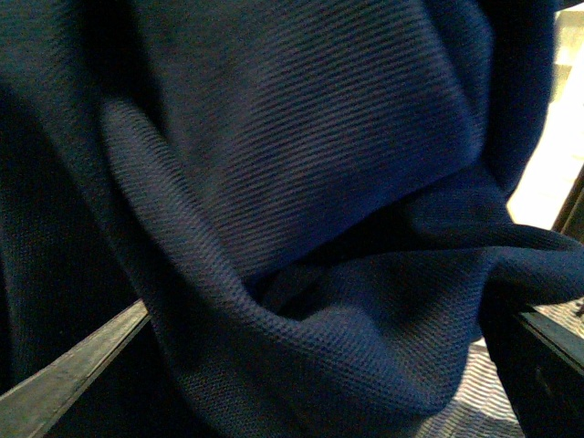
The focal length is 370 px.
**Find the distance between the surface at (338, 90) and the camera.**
5.8 centimetres

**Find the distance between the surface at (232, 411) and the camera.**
7.6 centimetres

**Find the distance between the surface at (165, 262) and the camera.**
7.2 centimetres

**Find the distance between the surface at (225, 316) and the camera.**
6.2 centimetres

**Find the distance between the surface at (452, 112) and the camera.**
6.1 centimetres

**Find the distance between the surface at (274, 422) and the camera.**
7.5 centimetres

